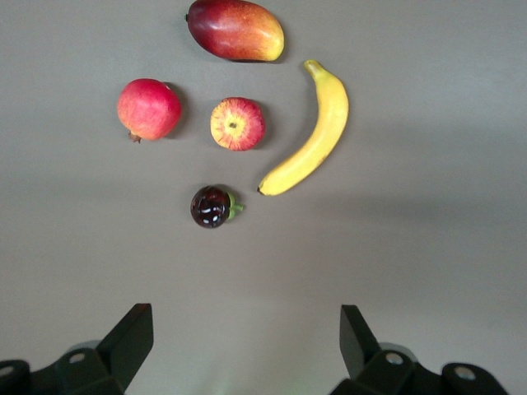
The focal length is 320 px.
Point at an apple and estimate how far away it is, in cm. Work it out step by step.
Pixel: (236, 118)
Endpoints: (237, 97), (237, 151)
Size in pixels = 151 - 97 = 54 px
Physical size: about 6.6 cm
Depth = focal length * physical size / size in pixels = 320 * 6.6 / 54 = 39.1 cm
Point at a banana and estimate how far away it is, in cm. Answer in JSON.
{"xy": [332, 98], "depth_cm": 40.4}
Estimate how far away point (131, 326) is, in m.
0.128
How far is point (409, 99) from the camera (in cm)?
42.6
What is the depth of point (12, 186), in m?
0.521
